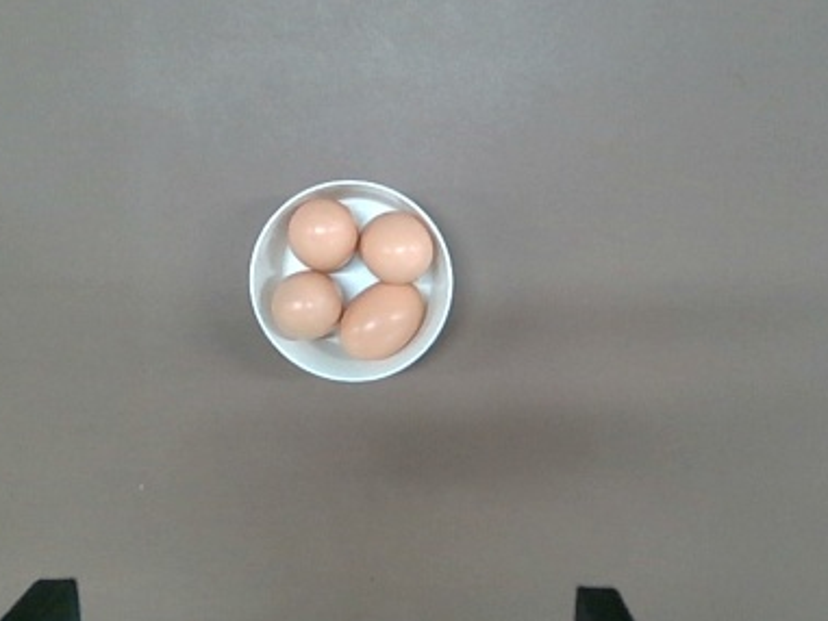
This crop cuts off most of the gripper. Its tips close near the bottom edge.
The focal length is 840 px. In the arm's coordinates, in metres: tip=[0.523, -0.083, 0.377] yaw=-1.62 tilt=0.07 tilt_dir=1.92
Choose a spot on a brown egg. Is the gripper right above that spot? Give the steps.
Brown egg: at (381, 320)
Spot straight below the gripper: (405, 316)
Gap right in the image ≈ -0.014 m
Gap up in the image ≈ -0.002 m
Image right, in the arm's axes = (cos(yaw), sin(yaw)) = (cos(-1.62), sin(-1.62)) = (-0.049, -0.999)
Image up, in the arm's axes = (-sin(yaw), cos(yaw)) = (0.999, -0.049)
Move = gap right × image right + gap up × image up = -0.014 × (-0.049, -0.999) + (-0.002) × (0.999, -0.049) = (-0.001, 0.014) m
New position = tip + move = (0.523, -0.083) + (-0.001, 0.014) = (0.522, -0.069) m
Distance to move = √((-0.001)² + 0.014²) = 0.014 m
Lined up (within 0.02 m)? 0.014 < 0.02, so yes
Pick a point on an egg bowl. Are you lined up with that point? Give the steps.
Egg bowl: at (368, 200)
Spot straight below the gripper: (405, 316)
Gap right in the image ≈ -0.022 m
Gap up in the image ≈ 0.066 m
Image right, in the arm's axes = (cos(yaw), sin(yaw)) = (cos(-1.62), sin(-1.62)) = (-0.049, -0.999)
Image up, in the arm's axes = (-sin(yaw), cos(yaw)) = (0.999, -0.049)
Move = gap right × image right + gap up × image up = -0.022 × (-0.049, -0.999) + 0.066 × (0.999, -0.049) = (0.067, 0.019) m
New position = tip + move = (0.523, -0.083) + (0.067, 0.019) = (0.590, -0.064) m
Distance to move = √(0.067² + 0.019²) = 0.070 m
Lined up (within 0.02 m)? 0.070 ≥ 0.02, so no
